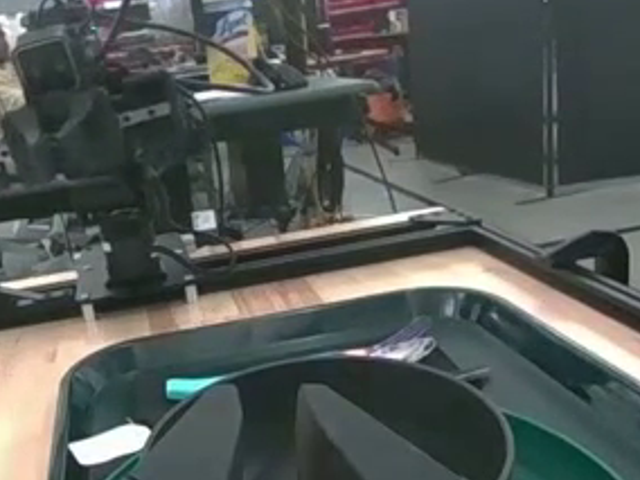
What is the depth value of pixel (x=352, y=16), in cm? 524.7 cm
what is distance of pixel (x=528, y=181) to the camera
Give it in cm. 449.3 cm
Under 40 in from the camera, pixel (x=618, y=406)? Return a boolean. true
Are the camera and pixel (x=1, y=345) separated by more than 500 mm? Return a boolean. true
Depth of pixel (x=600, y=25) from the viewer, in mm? 4125 mm
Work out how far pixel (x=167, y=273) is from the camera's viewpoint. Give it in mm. 755 mm
